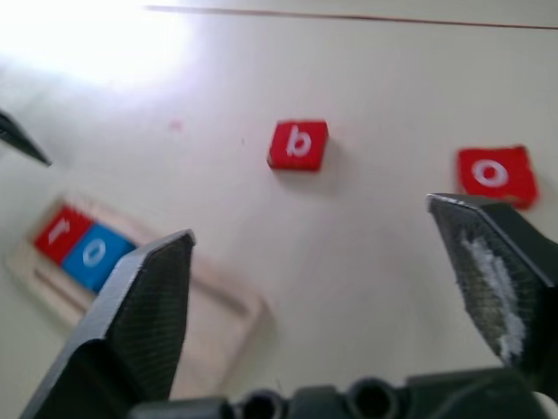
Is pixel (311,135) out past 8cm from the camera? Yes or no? yes
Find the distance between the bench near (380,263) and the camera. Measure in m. 0.161m
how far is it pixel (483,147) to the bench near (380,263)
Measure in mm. 78mm
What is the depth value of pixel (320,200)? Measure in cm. 18.4cm
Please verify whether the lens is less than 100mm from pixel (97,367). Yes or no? yes
